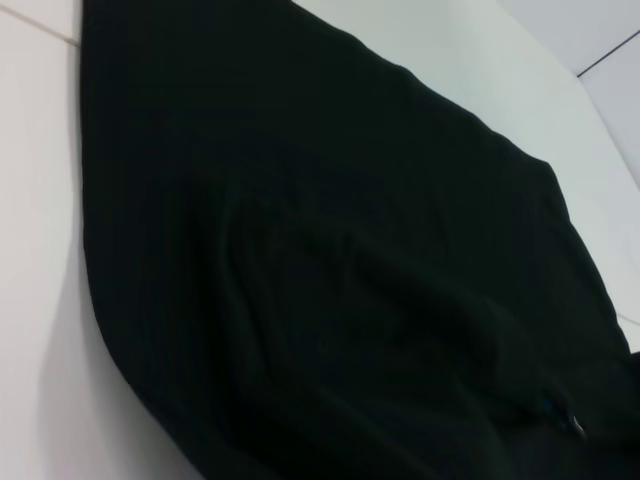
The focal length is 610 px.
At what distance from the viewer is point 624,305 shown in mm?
633

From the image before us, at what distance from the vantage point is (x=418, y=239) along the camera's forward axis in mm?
405

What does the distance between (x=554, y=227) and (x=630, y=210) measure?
1.157 ft

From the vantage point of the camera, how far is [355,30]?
51.7cm

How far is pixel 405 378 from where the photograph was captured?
306 millimetres

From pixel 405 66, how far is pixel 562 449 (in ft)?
1.126

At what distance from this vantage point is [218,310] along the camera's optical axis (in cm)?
25.1

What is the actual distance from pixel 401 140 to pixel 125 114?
0.794 feet

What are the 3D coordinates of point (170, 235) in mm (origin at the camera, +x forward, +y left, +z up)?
(259, 60, 3)

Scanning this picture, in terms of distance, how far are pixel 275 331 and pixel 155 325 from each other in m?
0.054

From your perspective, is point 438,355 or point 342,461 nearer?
point 342,461

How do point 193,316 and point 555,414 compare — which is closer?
point 193,316

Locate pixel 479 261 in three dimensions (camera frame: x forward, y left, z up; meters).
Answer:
(0.450, -0.123, -0.013)

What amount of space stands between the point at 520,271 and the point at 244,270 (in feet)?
0.956

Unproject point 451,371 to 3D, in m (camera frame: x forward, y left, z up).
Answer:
(0.337, -0.076, -0.071)

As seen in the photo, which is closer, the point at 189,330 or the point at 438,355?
the point at 189,330

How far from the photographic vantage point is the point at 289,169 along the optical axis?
34.6 cm

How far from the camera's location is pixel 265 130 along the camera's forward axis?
1.145ft

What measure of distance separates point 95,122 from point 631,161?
96.2 cm

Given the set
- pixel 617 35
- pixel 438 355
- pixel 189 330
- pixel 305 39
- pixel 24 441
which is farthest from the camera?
pixel 617 35

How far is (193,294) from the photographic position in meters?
0.250

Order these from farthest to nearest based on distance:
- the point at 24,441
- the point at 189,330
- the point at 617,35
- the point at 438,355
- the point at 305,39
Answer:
1. the point at 617,35
2. the point at 305,39
3. the point at 438,355
4. the point at 189,330
5. the point at 24,441

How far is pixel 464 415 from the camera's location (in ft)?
1.042
